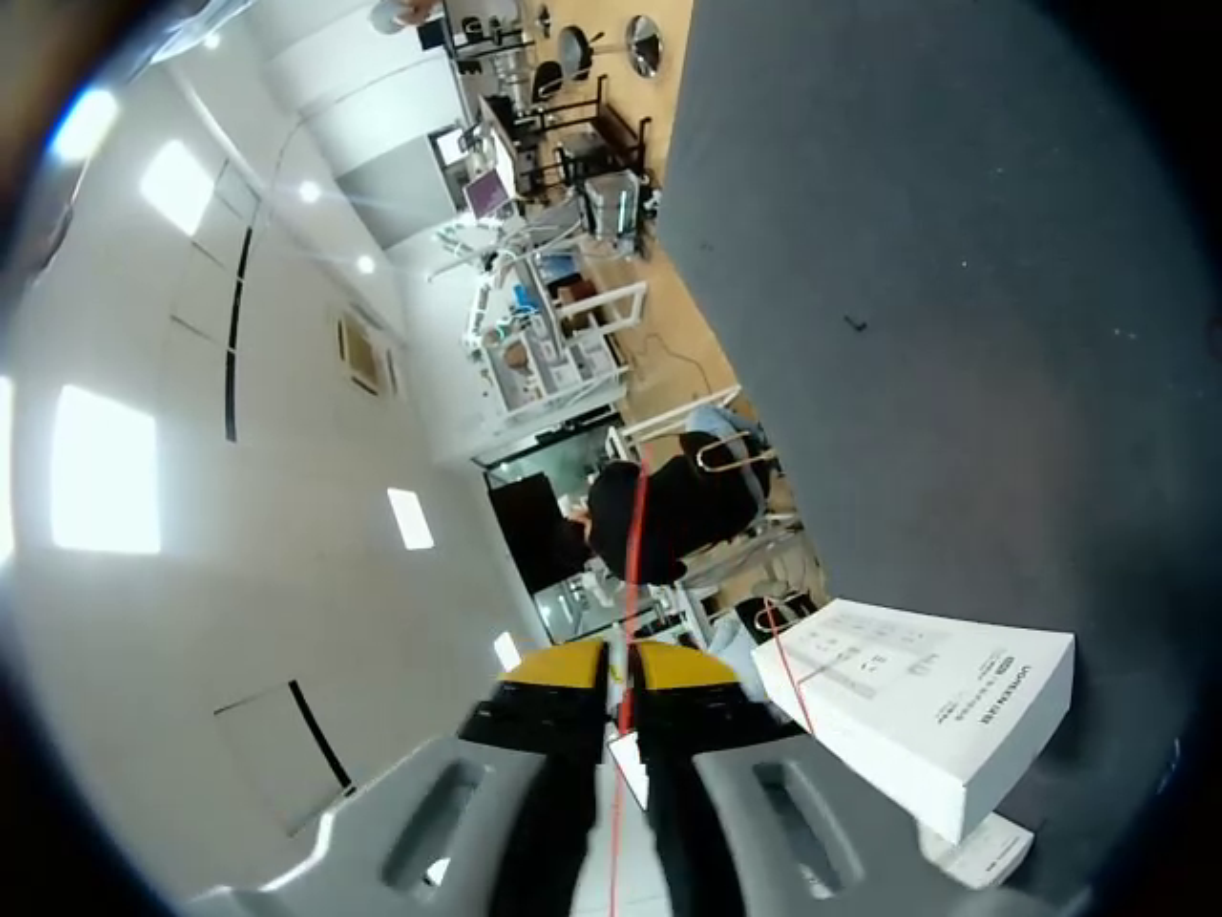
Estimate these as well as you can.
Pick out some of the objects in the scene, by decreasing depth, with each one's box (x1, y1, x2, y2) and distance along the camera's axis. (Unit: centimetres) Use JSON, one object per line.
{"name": "ceiling light panel", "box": [493, 632, 521, 672], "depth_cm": 443.7}
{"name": "ceiling light panel", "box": [388, 489, 433, 550], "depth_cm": 340.6}
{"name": "black monitor", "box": [489, 472, 584, 594], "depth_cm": 212.1}
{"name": "laptop", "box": [464, 170, 510, 220], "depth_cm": 170.2}

